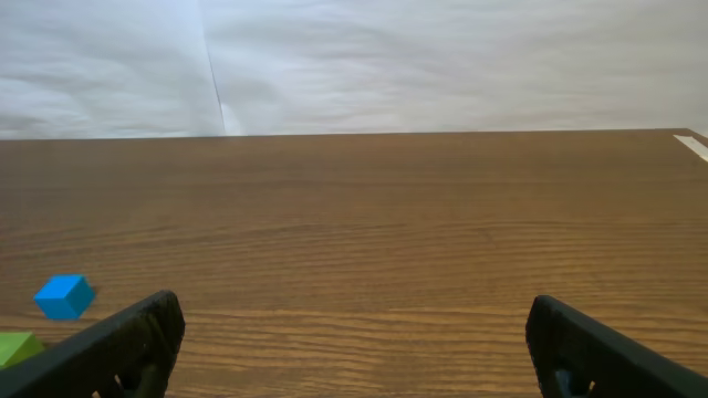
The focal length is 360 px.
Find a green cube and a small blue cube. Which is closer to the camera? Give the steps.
Green cube: pixel (20, 344), depth ≈ 25.8 cm
Small blue cube: pixel (64, 296), depth ≈ 30.0 cm
Comparison: 25.8 < 30.0
Answer: green cube
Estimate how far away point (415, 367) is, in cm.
26.2
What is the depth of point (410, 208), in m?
0.433
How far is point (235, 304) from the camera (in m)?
0.318
